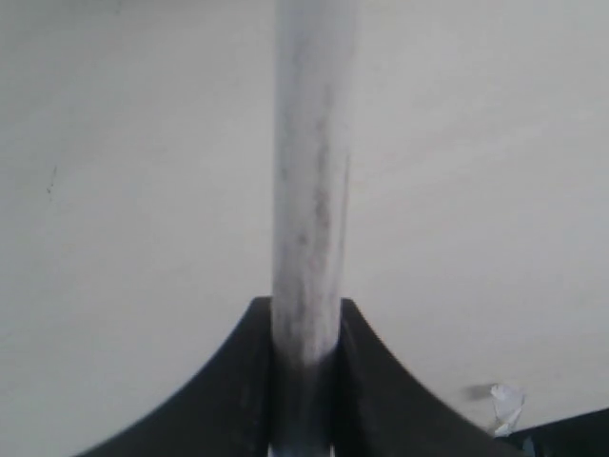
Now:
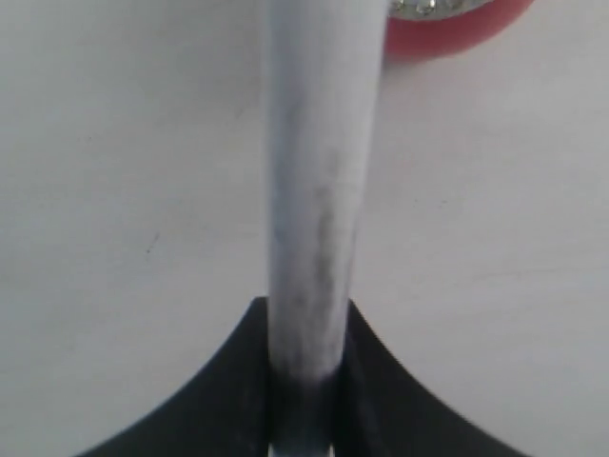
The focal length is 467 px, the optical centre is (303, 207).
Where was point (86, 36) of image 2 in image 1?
out of view
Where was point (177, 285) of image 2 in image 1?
[97, 225]
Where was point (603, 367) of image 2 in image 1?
[575, 224]
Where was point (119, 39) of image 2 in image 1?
out of view
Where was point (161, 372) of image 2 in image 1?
[103, 324]
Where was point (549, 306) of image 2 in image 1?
[509, 168]
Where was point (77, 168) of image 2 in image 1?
out of view
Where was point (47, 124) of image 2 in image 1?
out of view
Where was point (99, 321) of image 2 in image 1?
[20, 282]
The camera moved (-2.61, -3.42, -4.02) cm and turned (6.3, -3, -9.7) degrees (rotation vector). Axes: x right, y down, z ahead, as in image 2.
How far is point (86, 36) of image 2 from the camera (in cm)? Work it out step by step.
In image 1: out of view, so can't triangulate
Depth: about 33.8 cm
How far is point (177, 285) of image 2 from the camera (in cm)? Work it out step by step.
In image 1: (97, 225)
Lens distortion: small
Corrected for the turn = (97, 225) rotated by (-6.3, 3, 9.7) degrees = (120, 243)
Disparity in x = 120 - 177 = -57 px
Pixels from centre = 120 - 303 = -183 px
Depth = (focal length * move right - pixels from centre * move ahead) / disparity = (467 * (-2.61) - (-183) * (-4.02)) / (-57) = (-1218.87 - 735.66) / (-57) = -1954.53 / (-57) = 34.3 cm
